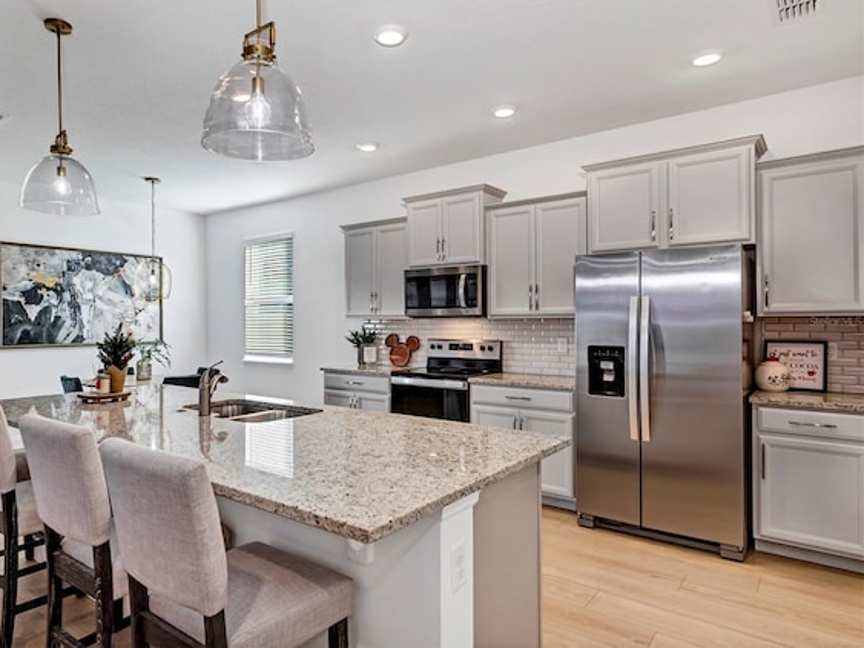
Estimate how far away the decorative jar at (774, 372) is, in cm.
333.4
